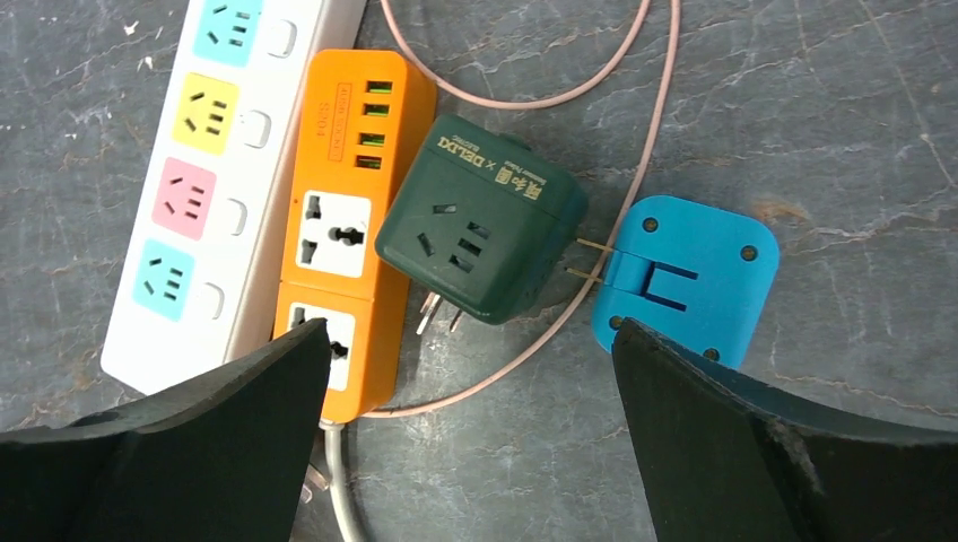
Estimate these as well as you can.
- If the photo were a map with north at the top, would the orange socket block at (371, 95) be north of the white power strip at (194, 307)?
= yes
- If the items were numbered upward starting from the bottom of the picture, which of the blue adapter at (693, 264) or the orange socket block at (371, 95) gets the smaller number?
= the blue adapter
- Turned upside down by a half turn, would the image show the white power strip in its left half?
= no
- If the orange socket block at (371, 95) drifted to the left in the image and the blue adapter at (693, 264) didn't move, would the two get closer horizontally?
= no
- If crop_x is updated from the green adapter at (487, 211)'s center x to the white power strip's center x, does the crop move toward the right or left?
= left
